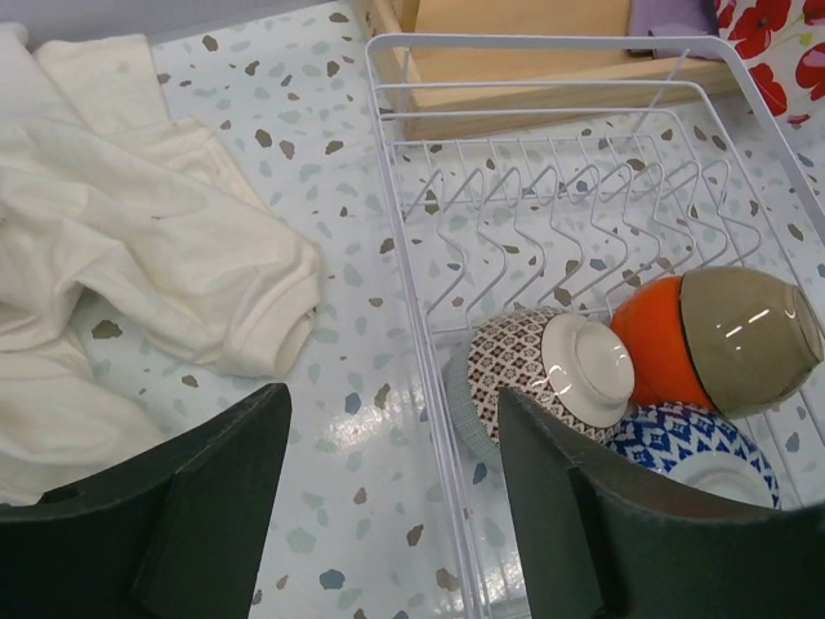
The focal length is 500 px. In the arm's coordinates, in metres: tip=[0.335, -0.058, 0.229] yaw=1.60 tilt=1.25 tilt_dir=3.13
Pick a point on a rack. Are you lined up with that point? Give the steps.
Rack: at (542, 45)
Spot straight below the gripper: (364, 472)
Error right in the image ~ 0.117 m
Error up in the image ~ 0.305 m
Image right, in the arm's axes = (cos(yaw), sin(yaw)) = (cos(1.60), sin(1.60)) = (-0.029, 1.000)
Image up, in the arm's axes = (-sin(yaw), cos(yaw)) = (-1.000, -0.029)
Move = error right * image right + error up * image up = 0.117 * (-0.029, 1.000) + 0.305 * (-1.000, -0.029) = (-0.308, 0.108) m
New position = tip + move = (0.335, -0.058) + (-0.308, 0.108) = (0.027, 0.050) m
Distance to move = sqrt((-0.308)**2 + 0.108**2) = 0.326 m
Lined up (within 0.02 m)? 0.326 >= 0.02, so no
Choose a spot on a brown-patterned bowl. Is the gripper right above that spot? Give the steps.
Brown-patterned bowl: at (554, 374)
Spot straight below the gripper: (364, 472)
Error right in the image ~ 0.104 m
Error up in the image ~ 0.047 m
Image right, in the arm's axes = (cos(yaw), sin(yaw)) = (cos(1.60), sin(1.60)) = (-0.029, 1.000)
Image up, in the arm's axes = (-sin(yaw), cos(yaw)) = (-1.000, -0.029)
Move = error right * image right + error up * image up = 0.104 * (-0.029, 1.000) + 0.047 * (-1.000, -0.029) = (-0.050, 0.103) m
New position = tip + move = (0.335, -0.058) + (-0.050, 0.103) = (0.285, 0.045) m
Distance to move = sqrt((-0.050)**2 + 0.103**2) = 0.114 m
Lined up (within 0.02 m)? 0.114 >= 0.02, so no
